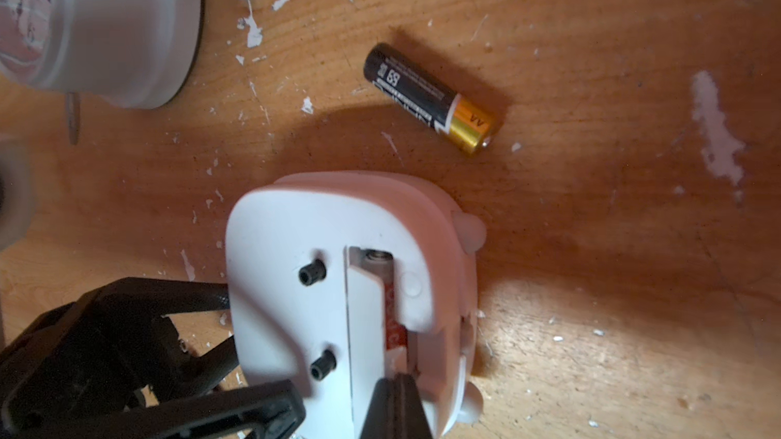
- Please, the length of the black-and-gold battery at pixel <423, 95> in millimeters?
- My estimate is 49 millimeters.
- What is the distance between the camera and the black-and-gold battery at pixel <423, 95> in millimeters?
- Somewhere near 112 millimeters.
